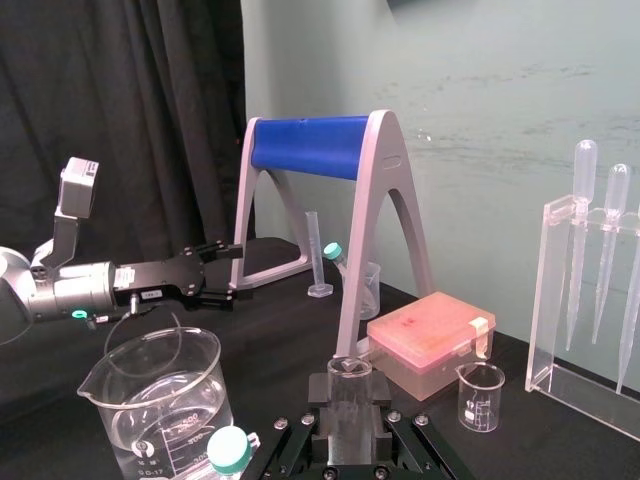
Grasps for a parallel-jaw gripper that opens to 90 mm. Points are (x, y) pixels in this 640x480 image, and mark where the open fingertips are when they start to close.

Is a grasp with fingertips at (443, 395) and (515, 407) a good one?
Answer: Yes

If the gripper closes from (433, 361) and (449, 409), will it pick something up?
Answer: No

